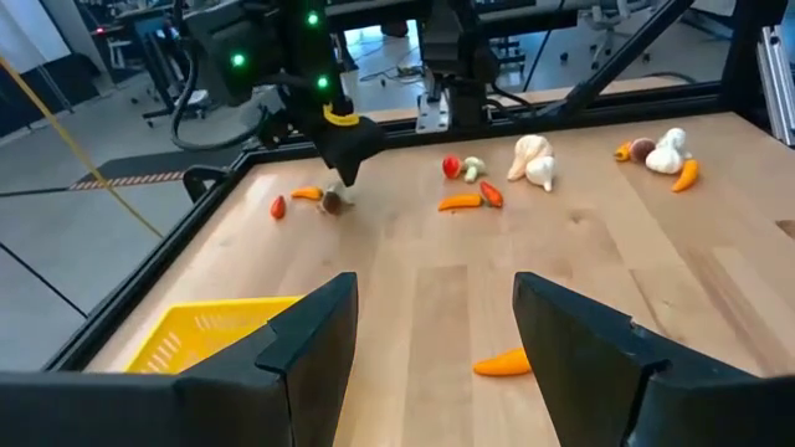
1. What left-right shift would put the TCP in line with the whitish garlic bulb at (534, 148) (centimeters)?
It comes to 14.9 cm to the right.
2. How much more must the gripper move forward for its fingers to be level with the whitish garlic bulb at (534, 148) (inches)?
15.3 in in the pointing direction.
